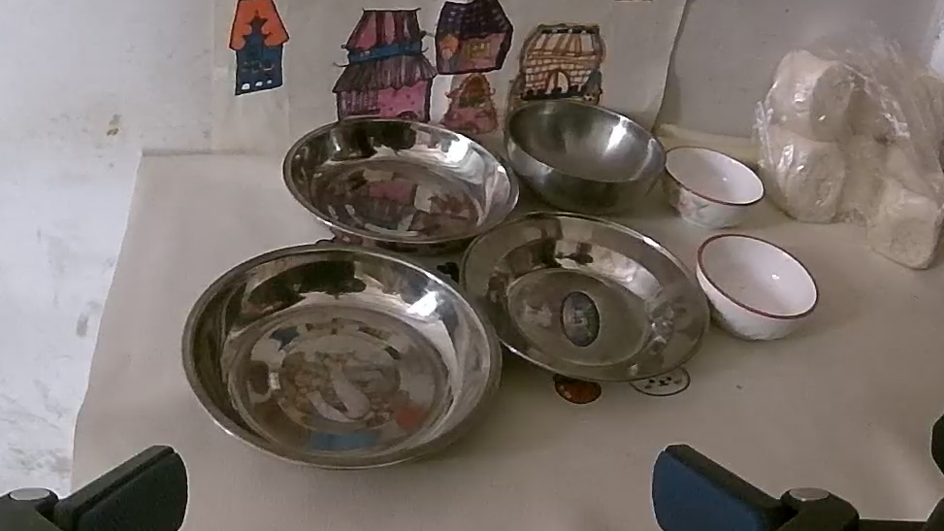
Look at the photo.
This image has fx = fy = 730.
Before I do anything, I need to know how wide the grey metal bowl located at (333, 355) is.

17.0 centimeters

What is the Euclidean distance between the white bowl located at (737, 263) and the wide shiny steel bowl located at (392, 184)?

26.5 centimeters

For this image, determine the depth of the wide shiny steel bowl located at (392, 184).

55.1 centimeters

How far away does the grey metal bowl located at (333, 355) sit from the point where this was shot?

40.7 centimeters

